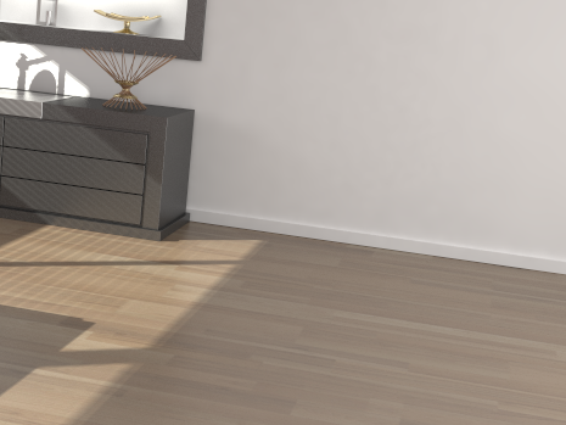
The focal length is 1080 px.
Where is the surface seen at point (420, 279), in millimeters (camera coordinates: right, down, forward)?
(630, 305, 5061)

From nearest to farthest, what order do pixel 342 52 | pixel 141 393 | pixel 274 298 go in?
pixel 141 393
pixel 274 298
pixel 342 52

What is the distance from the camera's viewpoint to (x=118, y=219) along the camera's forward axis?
17.4 ft

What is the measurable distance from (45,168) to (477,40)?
2238 mm

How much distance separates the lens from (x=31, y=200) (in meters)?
5.36

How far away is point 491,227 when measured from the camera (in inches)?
218

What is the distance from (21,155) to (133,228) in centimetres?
69

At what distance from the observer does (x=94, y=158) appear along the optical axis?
5.27 meters

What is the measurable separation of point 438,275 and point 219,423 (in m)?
2.27

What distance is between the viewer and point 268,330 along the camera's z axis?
159 inches

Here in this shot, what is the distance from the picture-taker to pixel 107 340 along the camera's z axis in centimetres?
371

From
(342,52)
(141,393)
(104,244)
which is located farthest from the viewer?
(342,52)

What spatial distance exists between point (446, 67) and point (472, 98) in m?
0.20

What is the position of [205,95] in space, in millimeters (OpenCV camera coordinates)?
(-413, -619, 5681)

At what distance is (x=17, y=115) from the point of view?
5299 millimetres

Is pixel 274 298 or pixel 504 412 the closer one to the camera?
pixel 504 412

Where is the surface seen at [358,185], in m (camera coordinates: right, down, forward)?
(0.39, -0.14, 5.61)

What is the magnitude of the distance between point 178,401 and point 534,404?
117 cm

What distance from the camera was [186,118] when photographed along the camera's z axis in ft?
18.1

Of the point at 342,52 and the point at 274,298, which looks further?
the point at 342,52

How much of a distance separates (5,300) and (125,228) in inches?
50.9

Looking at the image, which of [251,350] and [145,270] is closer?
[251,350]

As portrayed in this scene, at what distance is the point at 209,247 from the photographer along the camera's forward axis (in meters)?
5.24
